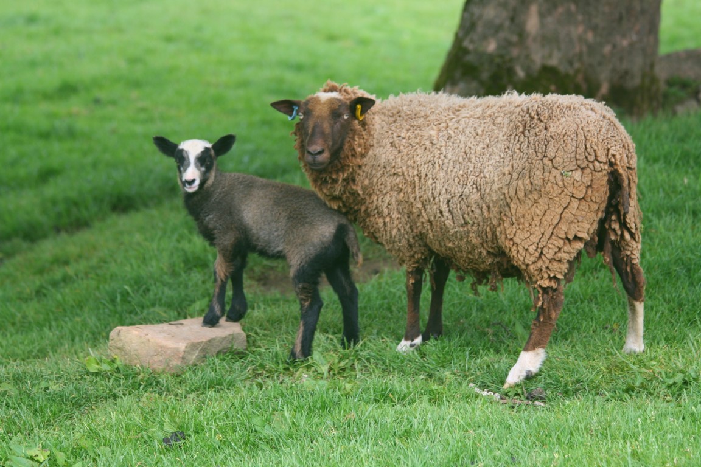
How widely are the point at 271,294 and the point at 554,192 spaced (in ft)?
17.9

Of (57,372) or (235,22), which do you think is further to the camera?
(235,22)

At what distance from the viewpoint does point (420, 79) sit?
28.0 meters

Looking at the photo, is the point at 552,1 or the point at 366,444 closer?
the point at 366,444

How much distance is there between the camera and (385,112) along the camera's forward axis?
1148 cm

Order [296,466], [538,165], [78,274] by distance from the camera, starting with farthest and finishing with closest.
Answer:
[78,274], [538,165], [296,466]

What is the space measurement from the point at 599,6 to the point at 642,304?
718cm

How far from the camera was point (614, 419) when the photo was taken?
784 cm

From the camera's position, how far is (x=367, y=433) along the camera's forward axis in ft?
26.1

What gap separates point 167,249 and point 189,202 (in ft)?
13.1

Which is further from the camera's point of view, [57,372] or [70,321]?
[70,321]

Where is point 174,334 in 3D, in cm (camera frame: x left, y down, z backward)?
(129, 74, -1110)

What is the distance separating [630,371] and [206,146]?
12.9ft

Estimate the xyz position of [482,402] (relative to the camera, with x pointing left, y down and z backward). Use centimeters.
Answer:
(-77, 99, -878)

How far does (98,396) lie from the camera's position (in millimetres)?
10273

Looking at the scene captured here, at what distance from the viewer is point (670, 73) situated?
20.0 metres

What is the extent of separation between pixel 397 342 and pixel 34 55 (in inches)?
779

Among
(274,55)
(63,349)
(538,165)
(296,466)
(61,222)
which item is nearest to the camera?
(296,466)

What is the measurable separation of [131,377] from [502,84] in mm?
7463

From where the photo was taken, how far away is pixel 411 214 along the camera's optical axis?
1072 centimetres

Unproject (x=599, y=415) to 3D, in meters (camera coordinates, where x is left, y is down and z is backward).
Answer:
(-1.31, 0.96, -7.98)

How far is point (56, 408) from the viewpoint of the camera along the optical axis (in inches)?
385

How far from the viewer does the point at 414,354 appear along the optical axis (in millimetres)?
10570
